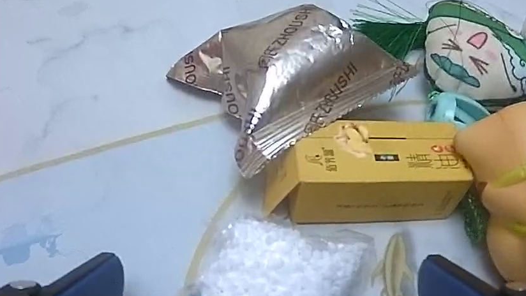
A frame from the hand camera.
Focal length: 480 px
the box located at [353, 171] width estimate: 1.6 inches
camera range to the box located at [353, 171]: 6.8 inches
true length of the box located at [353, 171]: 3.2 inches
